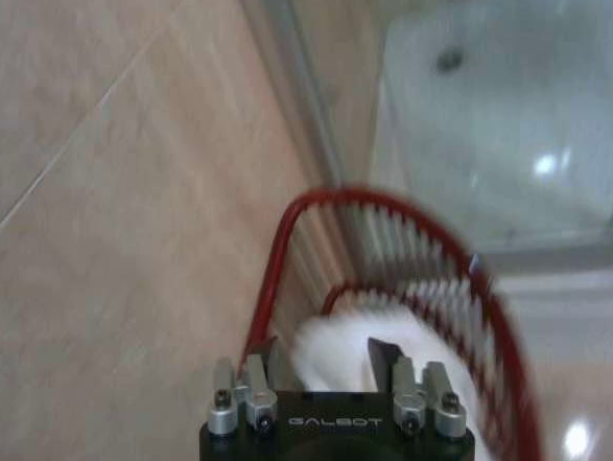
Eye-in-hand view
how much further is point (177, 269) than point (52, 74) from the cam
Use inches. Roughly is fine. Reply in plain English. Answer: It's 3 in farther away.
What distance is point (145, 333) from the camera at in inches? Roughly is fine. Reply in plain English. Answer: Depth: 9 in.
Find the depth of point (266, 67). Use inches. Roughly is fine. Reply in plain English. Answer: About 15 in from the camera.
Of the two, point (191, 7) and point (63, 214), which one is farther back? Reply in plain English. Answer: Probably point (191, 7).
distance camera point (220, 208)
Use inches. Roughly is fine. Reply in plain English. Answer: 12 in from the camera.
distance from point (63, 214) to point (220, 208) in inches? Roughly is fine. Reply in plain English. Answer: Close to 5 in.
